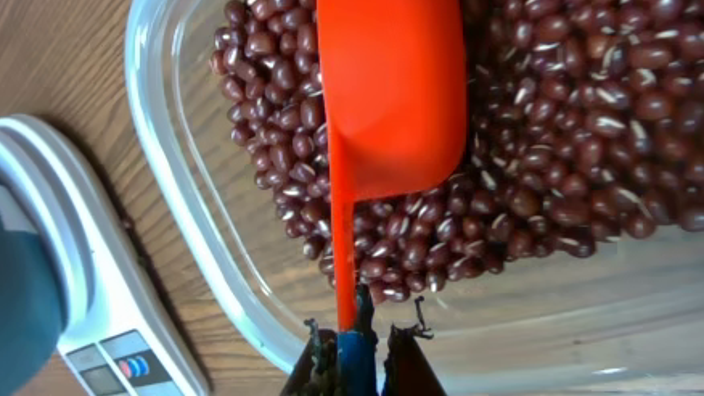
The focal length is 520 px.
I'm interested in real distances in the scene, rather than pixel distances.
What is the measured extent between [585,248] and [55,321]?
0.313 meters

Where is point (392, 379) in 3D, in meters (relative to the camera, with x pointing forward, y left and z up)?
(0.074, -0.006, -0.025)

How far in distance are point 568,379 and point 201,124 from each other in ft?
0.629

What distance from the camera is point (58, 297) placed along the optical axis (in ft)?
1.052

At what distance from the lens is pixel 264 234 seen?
25.3cm

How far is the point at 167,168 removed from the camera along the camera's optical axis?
14.7 cm

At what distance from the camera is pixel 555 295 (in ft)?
0.558

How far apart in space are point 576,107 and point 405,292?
0.220ft

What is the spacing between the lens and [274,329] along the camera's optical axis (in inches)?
5.78

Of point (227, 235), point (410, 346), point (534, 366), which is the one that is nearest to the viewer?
point (410, 346)

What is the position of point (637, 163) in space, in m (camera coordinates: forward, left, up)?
(0.101, -0.057, 0.007)

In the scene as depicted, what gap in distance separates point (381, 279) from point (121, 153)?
0.223m

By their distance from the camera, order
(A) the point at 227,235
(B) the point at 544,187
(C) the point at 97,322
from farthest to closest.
(C) the point at 97,322
(A) the point at 227,235
(B) the point at 544,187

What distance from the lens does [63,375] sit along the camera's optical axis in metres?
0.508

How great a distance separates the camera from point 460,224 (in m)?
0.131

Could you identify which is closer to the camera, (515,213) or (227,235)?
(515,213)

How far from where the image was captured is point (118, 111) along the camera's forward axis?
297 mm

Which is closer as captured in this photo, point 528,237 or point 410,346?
point 410,346

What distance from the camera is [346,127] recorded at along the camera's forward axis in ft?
0.342

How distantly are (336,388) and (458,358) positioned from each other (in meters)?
0.145

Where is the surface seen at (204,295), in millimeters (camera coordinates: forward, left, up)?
(304, 83, -55)

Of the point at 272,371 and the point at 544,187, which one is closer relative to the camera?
the point at 544,187
